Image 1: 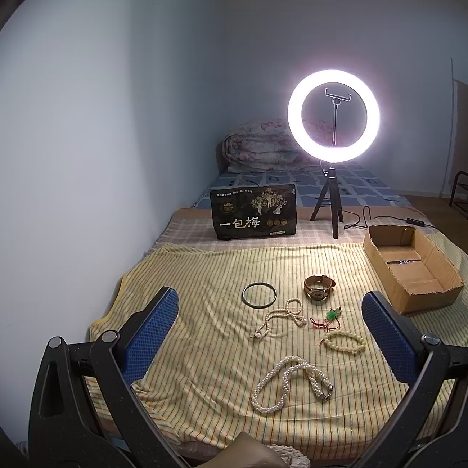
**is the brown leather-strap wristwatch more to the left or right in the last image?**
Right

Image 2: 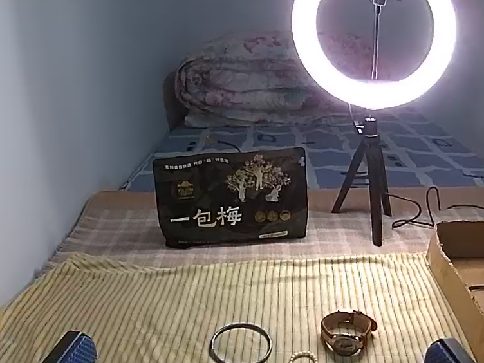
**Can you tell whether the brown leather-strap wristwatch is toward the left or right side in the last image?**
Right

